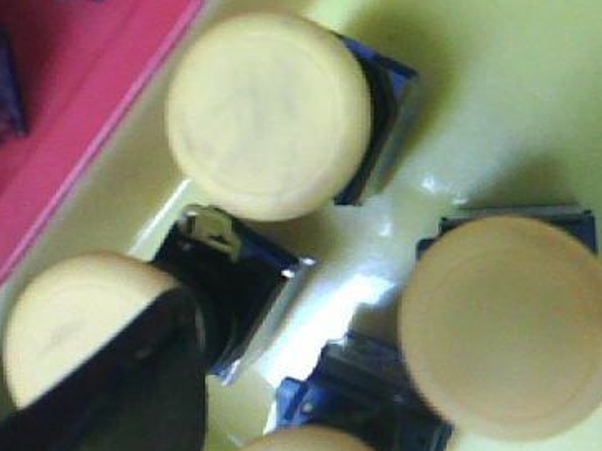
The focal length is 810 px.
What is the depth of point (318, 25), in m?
0.15
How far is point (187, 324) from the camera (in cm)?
10.7
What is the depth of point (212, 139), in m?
0.15
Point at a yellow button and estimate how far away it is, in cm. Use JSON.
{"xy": [508, 309], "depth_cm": 13.6}
